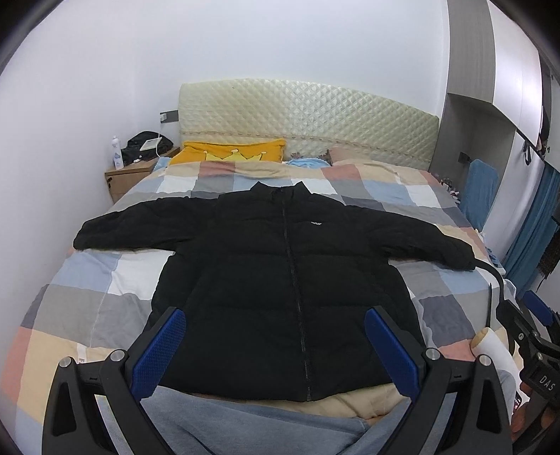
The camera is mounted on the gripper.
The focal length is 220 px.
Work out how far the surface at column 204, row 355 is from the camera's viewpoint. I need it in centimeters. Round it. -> 28 cm
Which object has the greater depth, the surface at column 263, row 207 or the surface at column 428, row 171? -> the surface at column 428, row 171
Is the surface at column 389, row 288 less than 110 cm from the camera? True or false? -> true
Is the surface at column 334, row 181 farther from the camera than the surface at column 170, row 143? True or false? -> false
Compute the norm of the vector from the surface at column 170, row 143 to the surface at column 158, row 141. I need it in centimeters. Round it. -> 10 cm
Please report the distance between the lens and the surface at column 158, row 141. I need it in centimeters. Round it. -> 129 cm
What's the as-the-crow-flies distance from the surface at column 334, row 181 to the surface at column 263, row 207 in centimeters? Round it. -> 47 cm
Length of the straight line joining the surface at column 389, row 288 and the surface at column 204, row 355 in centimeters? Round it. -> 42 cm
